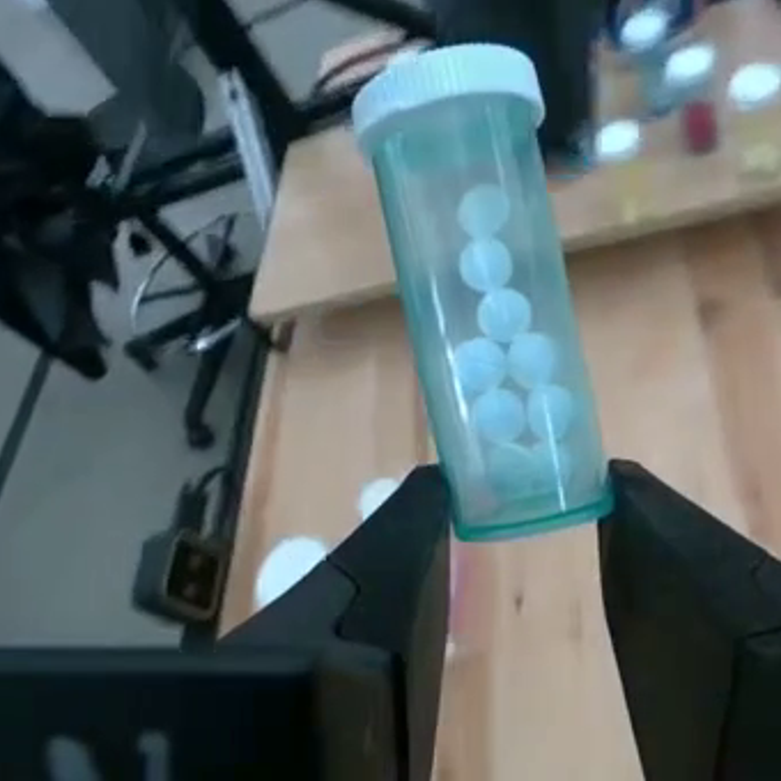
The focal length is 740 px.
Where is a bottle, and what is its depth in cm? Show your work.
Location: (449, 111)
Endpoints: (434, 52), (544, 529)
Size in the image = √((544 - 434)² + (529 - 52)²) = 490 px
Real size ≈ 6.3 cm
Depth = focal length · real size / size in the image = 740 · 6.3 / 490 = 9.5 cm
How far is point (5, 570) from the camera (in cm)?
176.7
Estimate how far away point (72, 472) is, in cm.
186.8
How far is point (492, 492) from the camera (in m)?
0.098
